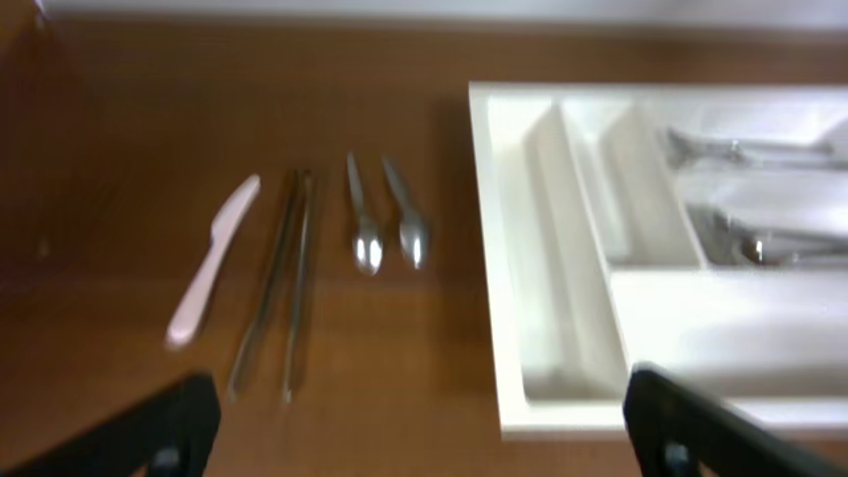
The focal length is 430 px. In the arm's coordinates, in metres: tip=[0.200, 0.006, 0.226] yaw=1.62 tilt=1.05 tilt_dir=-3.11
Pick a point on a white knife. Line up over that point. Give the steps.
White knife: at (183, 325)
Where the gripper would land: below the picture
Gap right in the picture ~ -0.191 m
Gap up in the picture ~ 0.112 m
Picture right, in the arm's axes = (cos(yaw), sin(yaw)) = (cos(1.62), sin(1.62)) = (-0.049, 0.999)
Picture up, in the arm's axes = (-sin(yaw), cos(yaw)) = (-0.999, -0.049)
Move = gap right * picture right + gap up * picture up = -0.191 * (-0.049, 0.999) + 0.112 * (-0.999, -0.049) = (-0.103, -0.196) m
Target = tip + move = (0.200, 0.006) + (-0.103, -0.196) = (0.097, -0.190) m
Distance to move = sqrt((-0.103)**2 + (-0.196)**2) = 0.221 m
Lined up before the move (within 0.02 m)? 0.221 >= 0.02, so no
